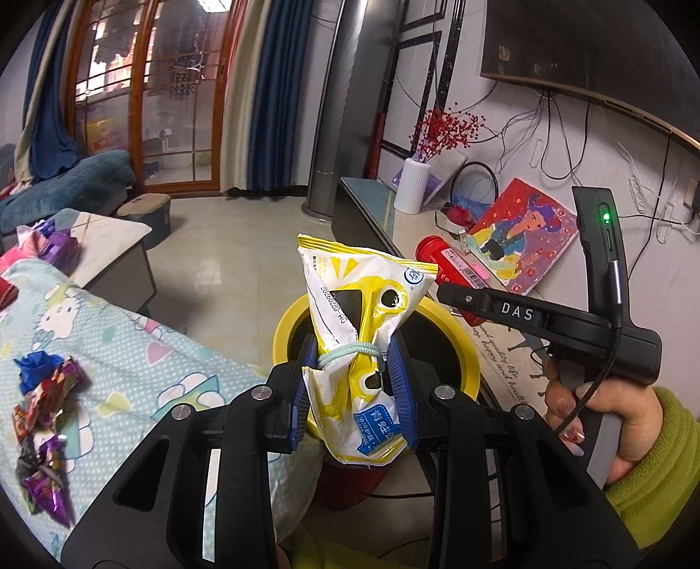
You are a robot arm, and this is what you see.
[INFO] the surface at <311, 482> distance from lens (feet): 0.7
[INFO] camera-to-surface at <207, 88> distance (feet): 4.9
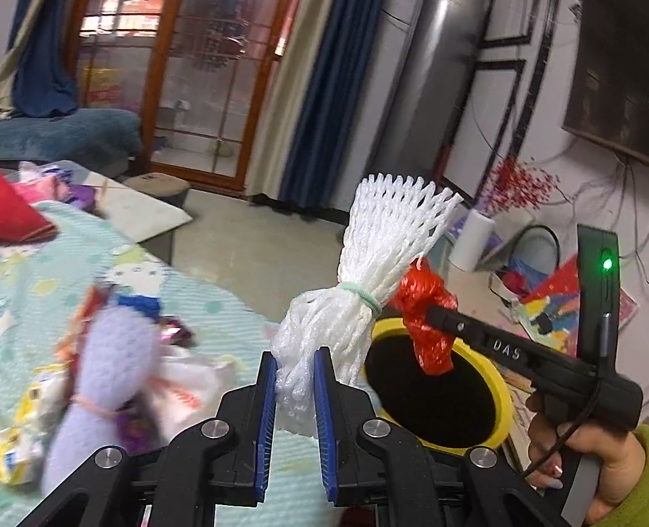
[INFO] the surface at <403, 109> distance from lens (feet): 5.4
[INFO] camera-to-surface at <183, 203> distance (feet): 5.4
